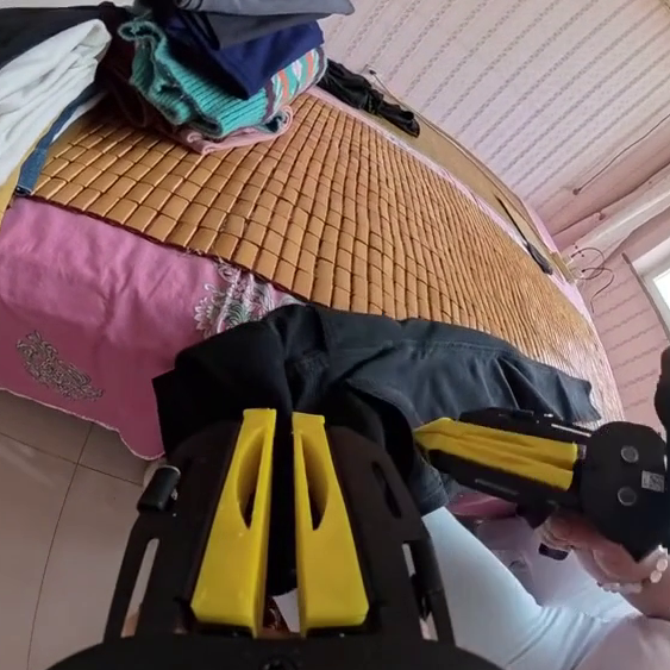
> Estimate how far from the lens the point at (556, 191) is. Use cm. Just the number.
213.1
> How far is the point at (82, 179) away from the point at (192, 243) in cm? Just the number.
17.3
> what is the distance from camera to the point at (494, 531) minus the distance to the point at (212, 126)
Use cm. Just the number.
25.2
